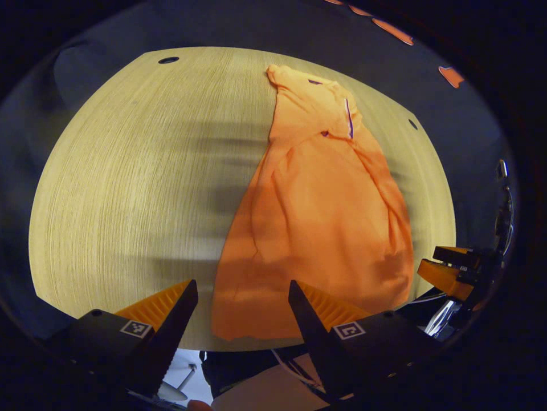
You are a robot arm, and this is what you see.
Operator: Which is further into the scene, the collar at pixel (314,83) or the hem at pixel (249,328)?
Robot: the collar
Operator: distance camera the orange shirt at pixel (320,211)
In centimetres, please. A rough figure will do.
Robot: 23 centimetres
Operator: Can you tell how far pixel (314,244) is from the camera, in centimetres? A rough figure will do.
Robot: 21 centimetres
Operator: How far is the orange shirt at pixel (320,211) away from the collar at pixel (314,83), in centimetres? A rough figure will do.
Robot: 34 centimetres
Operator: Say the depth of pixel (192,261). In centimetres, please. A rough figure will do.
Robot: 18 centimetres
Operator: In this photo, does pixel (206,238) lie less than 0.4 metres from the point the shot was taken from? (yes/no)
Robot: yes
